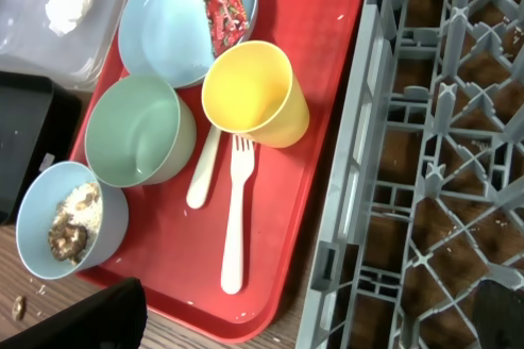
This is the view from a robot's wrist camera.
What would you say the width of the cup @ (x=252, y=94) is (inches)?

~3.4 inches

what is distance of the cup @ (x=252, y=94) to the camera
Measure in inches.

~12.4 inches

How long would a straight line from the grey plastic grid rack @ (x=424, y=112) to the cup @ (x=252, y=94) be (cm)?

~15.2 centimeters

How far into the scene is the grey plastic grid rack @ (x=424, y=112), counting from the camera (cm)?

~29.2 centimeters

